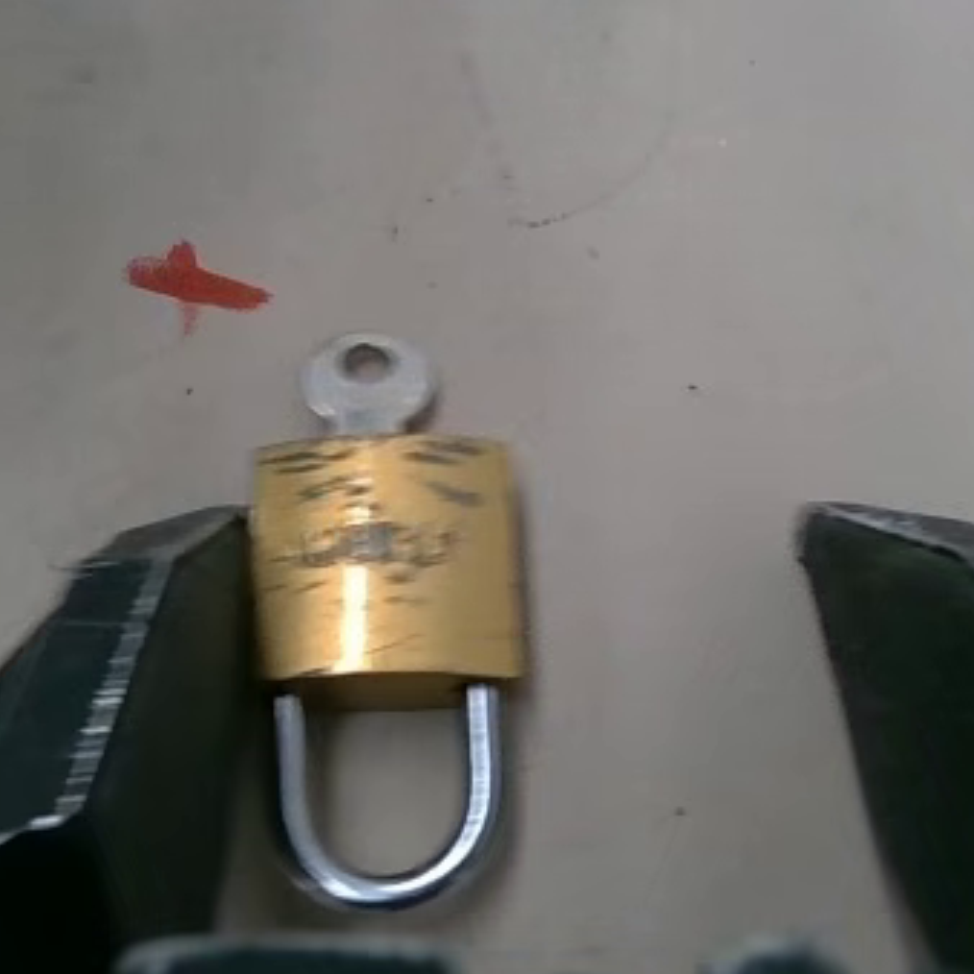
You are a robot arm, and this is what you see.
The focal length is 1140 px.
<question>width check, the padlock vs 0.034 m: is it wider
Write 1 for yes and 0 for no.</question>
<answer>0</answer>
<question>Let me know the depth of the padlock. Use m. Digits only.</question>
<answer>0.101</answer>
